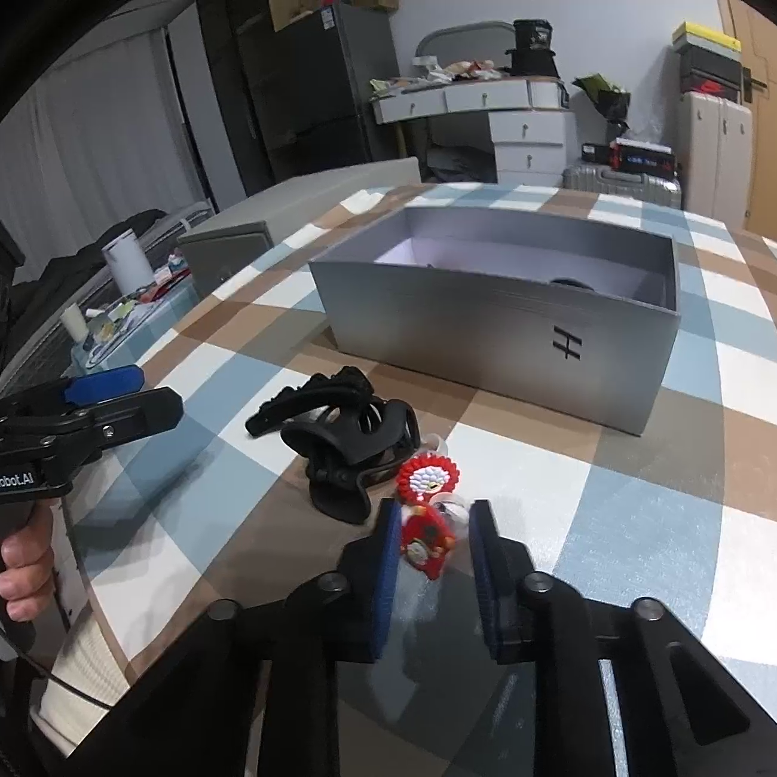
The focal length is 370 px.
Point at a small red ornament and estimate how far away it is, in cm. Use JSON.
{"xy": [424, 476], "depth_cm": 13.1}
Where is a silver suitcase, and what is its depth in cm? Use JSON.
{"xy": [583, 176], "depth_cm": 109.3}
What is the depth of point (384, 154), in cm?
166.0
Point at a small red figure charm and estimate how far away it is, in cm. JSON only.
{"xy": [427, 538], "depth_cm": 11.9}
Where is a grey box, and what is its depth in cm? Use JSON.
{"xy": [457, 295], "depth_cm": 14.9}
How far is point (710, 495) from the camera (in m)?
0.122
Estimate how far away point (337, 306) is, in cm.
19.4
